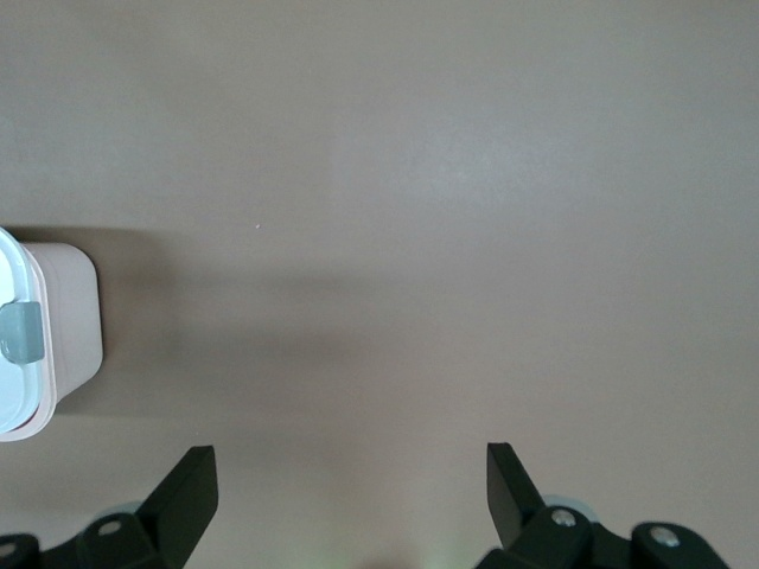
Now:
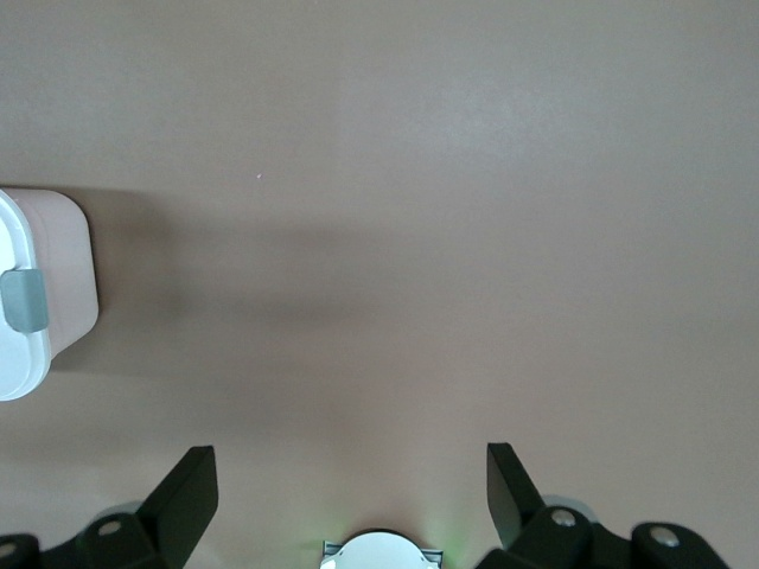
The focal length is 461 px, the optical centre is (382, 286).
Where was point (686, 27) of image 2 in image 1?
[646, 86]
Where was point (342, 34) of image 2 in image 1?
[333, 98]
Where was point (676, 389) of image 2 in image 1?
[667, 424]
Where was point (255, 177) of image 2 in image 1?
[254, 227]
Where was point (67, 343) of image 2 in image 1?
[73, 385]
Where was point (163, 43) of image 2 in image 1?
[171, 109]
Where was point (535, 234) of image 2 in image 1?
[519, 275]
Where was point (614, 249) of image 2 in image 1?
[596, 288]
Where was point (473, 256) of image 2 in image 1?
[462, 298]
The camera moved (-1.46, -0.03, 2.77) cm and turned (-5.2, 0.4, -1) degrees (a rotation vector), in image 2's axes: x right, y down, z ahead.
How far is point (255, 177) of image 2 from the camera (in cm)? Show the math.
Match in image 1: (254, 227)
Lens distortion: small
Without the rotation = (254, 227) rotated by (5.2, -0.4, 1) degrees = (250, 181)
Parallax in x = 250 - 255 = -5 px, too small to triangulate
Estimated depth ≈ 57.0 cm
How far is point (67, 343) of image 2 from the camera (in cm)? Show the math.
Match in image 1: (73, 385)
Lens distortion: small
Without the rotation = (73, 385) rotated by (5.2, -0.4, 1) degrees = (72, 337)
Parallax in y = 337 - 343 = -6 px, too small to triangulate
Estimated depth ≈ 54.2 cm
